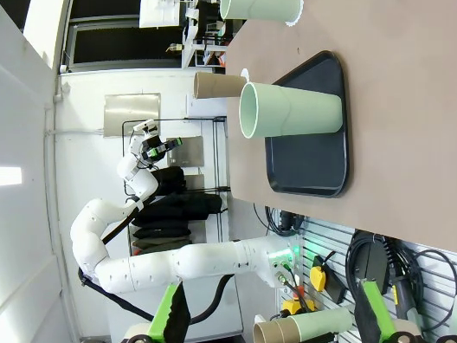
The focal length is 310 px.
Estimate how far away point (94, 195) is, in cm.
370.6
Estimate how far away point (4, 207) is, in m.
2.164
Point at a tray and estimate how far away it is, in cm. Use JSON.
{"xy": [305, 165], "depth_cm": 63.7}
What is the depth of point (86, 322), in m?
3.757
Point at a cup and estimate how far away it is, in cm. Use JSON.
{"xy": [273, 110], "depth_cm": 44.1}
